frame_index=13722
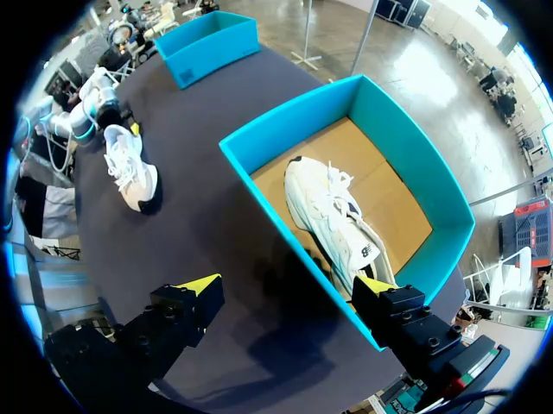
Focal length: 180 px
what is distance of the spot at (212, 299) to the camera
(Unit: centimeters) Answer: 8.7 centimetres
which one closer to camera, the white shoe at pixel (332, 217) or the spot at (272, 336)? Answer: the white shoe at pixel (332, 217)
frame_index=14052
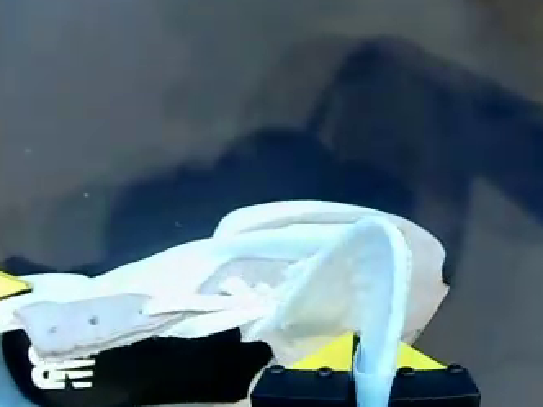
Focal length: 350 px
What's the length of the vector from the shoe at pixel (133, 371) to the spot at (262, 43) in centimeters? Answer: 20.8 centimetres
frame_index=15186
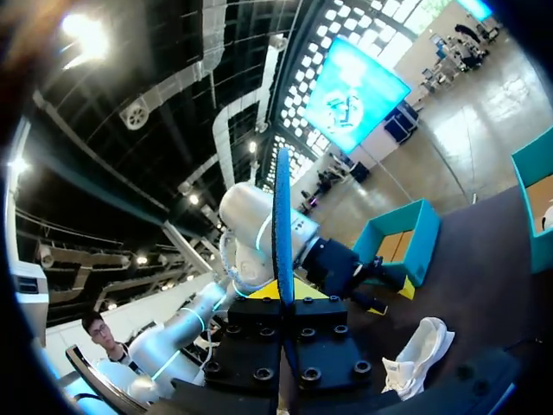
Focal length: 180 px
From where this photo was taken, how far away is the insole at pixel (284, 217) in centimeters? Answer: 8.8 centimetres
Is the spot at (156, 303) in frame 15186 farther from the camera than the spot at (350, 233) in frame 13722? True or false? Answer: true
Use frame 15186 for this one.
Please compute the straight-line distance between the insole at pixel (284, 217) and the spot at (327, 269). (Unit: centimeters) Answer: 20.2 centimetres
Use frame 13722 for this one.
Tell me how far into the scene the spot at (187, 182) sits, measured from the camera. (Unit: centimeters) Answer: 35.5 centimetres
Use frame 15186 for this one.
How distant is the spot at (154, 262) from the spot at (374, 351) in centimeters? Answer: 860.6 centimetres
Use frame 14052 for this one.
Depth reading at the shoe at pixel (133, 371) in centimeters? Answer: 17.2 centimetres
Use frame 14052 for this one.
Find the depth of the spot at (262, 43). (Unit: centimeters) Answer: 19.9 centimetres
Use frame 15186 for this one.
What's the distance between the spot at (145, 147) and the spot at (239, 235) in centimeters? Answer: 564.3 centimetres
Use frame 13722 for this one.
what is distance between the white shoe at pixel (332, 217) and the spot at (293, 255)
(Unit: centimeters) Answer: 12.8 centimetres
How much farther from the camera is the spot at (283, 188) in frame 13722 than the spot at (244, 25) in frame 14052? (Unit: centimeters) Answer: 15.5 centimetres
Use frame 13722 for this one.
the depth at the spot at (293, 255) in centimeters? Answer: 33.5 centimetres
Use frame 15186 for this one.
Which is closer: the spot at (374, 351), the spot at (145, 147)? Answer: the spot at (374, 351)
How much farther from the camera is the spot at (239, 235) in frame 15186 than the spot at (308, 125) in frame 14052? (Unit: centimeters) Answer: 13.0 centimetres
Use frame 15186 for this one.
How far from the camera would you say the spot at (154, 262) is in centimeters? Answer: 619.3 centimetres
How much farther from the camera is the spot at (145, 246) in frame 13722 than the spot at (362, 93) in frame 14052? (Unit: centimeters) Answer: 12.3 centimetres
